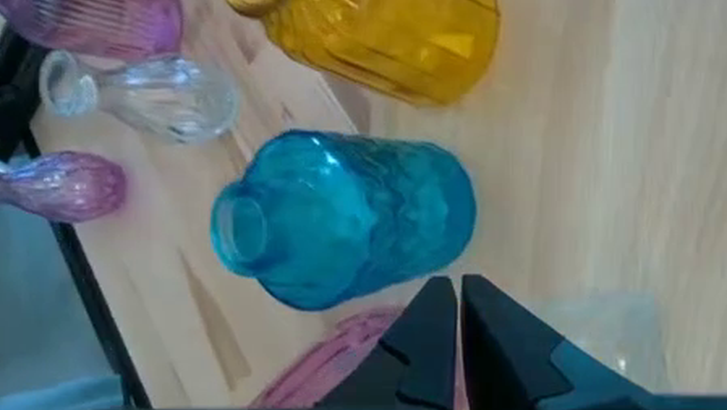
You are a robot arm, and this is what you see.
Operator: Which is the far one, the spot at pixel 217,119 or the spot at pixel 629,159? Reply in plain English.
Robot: In this photo, of the spot at pixel 217,119 and the spot at pixel 629,159, the more distant one is the spot at pixel 217,119.
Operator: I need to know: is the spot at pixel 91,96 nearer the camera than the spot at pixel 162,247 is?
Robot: Yes
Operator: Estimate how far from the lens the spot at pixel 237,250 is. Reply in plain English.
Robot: The depth at the spot at pixel 237,250 is 16.9 cm.
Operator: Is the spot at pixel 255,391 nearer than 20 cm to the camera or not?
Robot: No
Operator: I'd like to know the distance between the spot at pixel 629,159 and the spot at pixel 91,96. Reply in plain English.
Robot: Between the spot at pixel 629,159 and the spot at pixel 91,96, the distance is 28.4 cm.
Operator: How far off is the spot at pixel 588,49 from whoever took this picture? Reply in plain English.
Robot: The range from the camera to the spot at pixel 588,49 is 20.3 cm.
